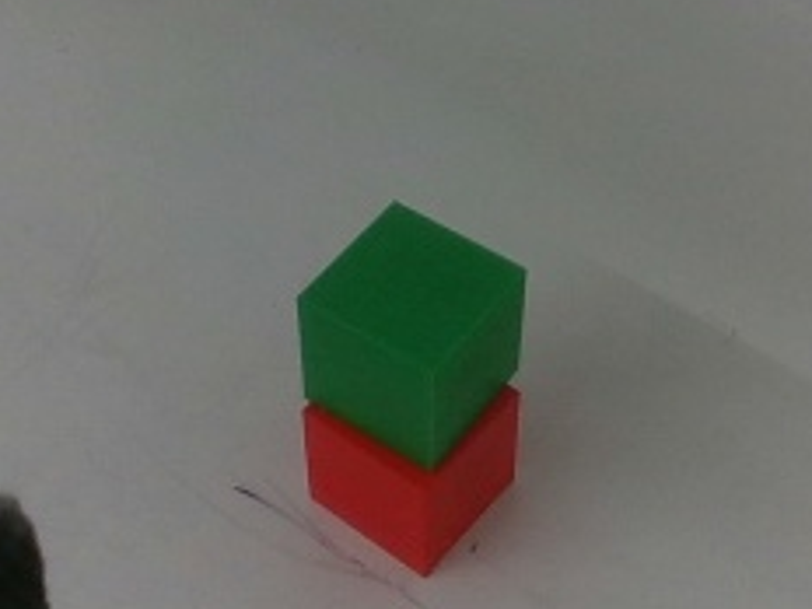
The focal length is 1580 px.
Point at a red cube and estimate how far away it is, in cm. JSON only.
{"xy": [411, 509], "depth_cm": 49.1}
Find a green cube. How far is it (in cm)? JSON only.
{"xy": [411, 309], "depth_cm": 45.2}
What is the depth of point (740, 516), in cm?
53.2
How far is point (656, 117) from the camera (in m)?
0.67
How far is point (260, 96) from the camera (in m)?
0.68
